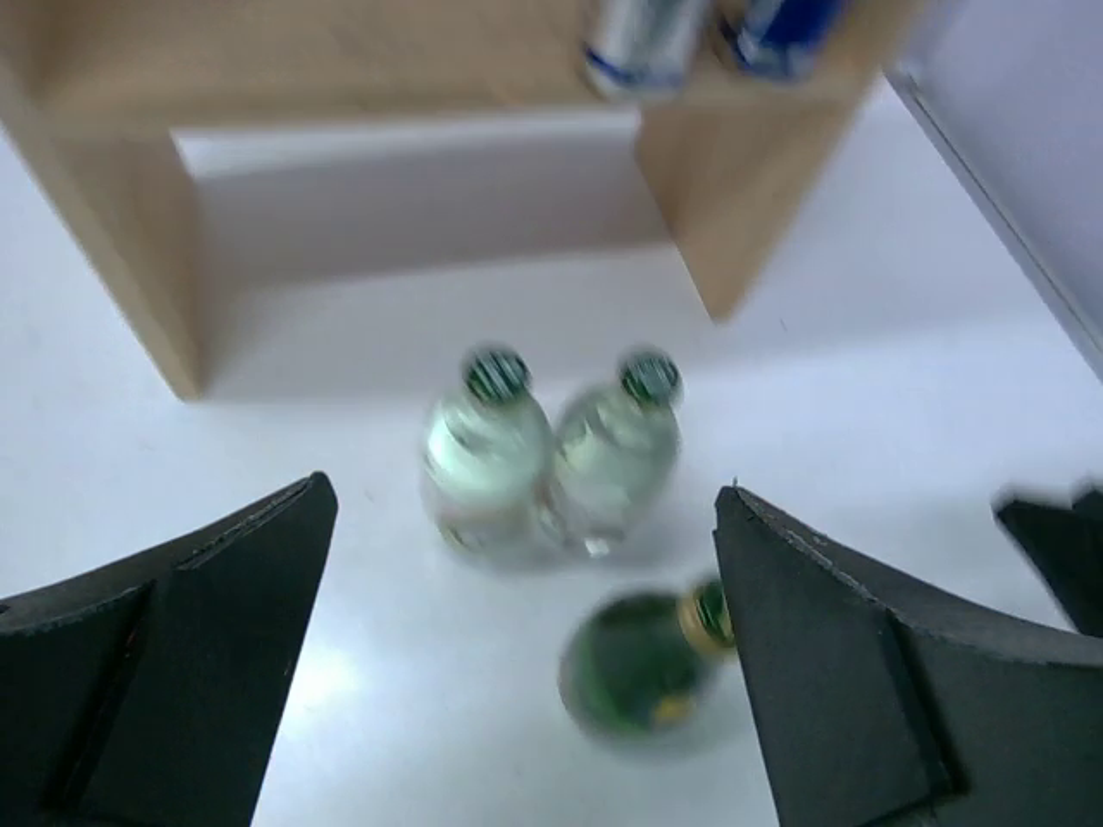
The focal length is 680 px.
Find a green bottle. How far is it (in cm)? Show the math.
Pixel: (643, 664)
Edge pixels: (632, 593), (661, 731)
Size in pixels = √((661 − 632)² + (731 − 593)²) = 141 px
True size ≈ 6.0 cm
Depth = focal length × true size ÷ size in pixels = 680 × 6.0 ÷ 141 = 28.9 cm
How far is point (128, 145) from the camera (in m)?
0.35
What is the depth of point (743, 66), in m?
0.32
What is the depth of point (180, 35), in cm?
28.1
